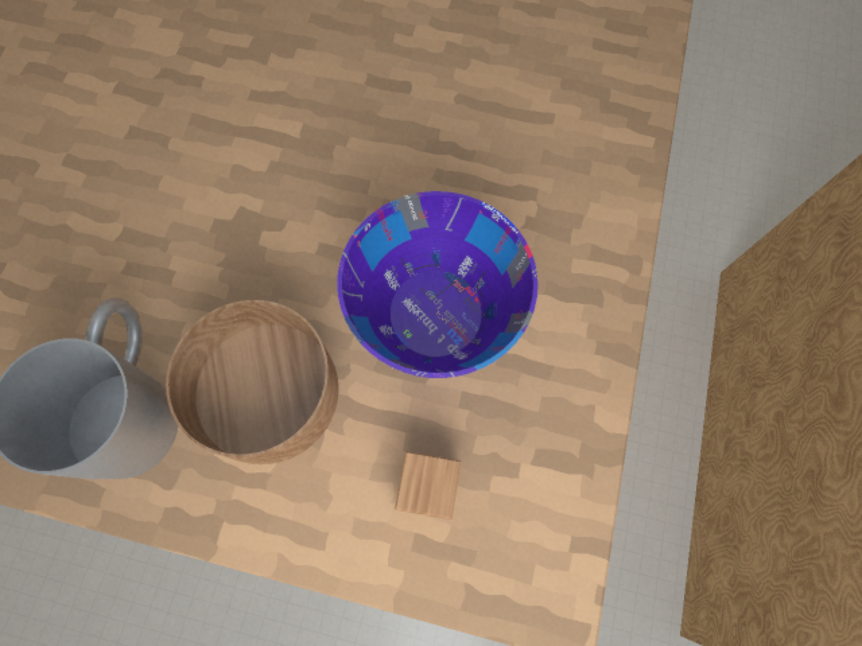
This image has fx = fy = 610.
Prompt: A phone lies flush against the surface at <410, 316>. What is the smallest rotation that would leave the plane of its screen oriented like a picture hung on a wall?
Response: 90°

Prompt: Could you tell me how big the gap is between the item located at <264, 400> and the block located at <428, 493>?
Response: 0.062 metres

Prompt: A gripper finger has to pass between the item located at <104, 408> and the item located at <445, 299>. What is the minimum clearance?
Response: 0.137 metres

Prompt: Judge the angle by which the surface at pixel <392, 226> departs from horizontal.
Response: 70°

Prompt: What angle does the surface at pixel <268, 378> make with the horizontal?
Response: 0°

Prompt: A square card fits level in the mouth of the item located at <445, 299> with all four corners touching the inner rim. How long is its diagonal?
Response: 0.129 metres

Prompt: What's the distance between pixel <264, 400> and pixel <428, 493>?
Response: 0.144 metres

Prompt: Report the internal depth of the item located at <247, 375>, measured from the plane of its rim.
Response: 0.051 metres

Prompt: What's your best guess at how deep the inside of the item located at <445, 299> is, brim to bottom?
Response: 0.068 metres

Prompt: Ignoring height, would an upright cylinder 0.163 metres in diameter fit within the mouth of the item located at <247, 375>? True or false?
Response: false

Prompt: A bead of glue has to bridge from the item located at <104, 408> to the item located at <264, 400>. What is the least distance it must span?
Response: 0.010 metres

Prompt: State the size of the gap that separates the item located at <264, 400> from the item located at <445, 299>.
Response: 0.023 metres

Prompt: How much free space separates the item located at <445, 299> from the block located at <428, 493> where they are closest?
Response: 0.052 metres

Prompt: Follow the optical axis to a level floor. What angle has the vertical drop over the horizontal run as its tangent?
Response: 72°

